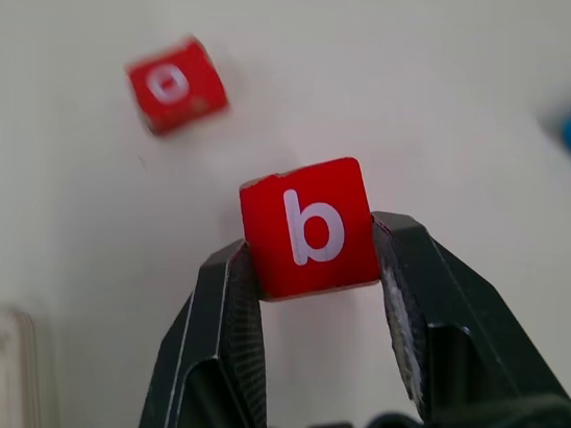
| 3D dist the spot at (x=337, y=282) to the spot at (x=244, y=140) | 6.7 centimeters |
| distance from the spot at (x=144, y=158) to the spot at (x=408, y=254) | 10.1 centimeters |
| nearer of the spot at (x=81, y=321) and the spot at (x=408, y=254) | the spot at (x=408, y=254) |
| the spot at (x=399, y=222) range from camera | 9.1 centimeters |
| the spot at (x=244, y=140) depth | 14.4 centimeters |
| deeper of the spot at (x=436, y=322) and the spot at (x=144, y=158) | the spot at (x=144, y=158) |
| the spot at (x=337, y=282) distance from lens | 10.0 centimeters |
